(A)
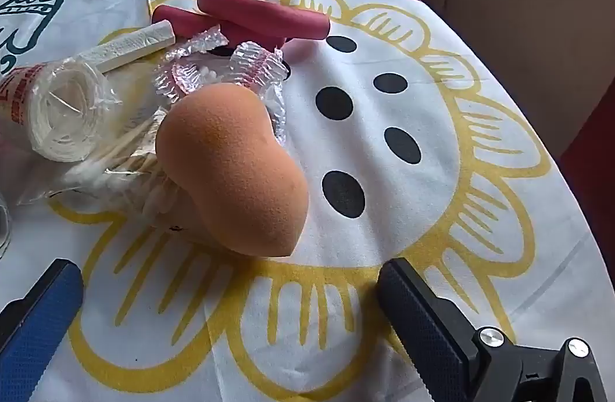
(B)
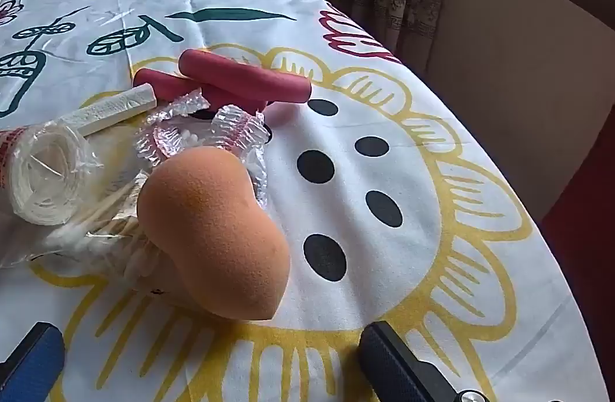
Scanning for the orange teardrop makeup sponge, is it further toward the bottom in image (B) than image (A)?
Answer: yes
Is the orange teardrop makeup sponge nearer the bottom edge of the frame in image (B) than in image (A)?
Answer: yes
